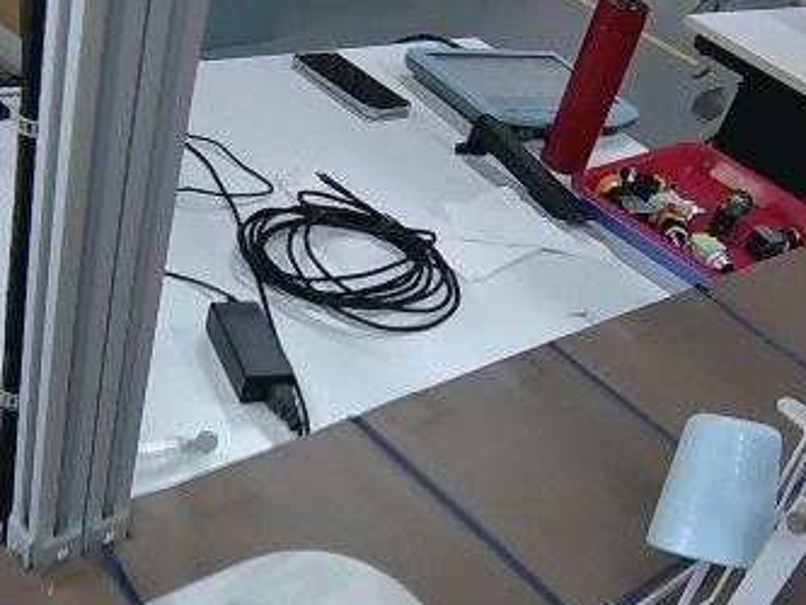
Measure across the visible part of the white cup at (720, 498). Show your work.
Physical size ≈ 8.9 cm
Endpoints: (700, 559), (746, 422)
Size in pixels = √((746 - 700)² + (559 - 422)²) = 145 px
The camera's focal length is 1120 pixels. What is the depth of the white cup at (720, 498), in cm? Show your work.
Depth = focal length × physical size / size in pixels = 1120 × 8.9 / 145 = 68.7 cm
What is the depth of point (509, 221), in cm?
132.1
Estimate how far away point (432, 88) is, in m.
1.541
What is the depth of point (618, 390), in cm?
97.6
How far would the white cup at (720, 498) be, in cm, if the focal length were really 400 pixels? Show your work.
Depth = focal length × physical size / size in pixels = 400 × 8.9 / 145 = 24.6 cm
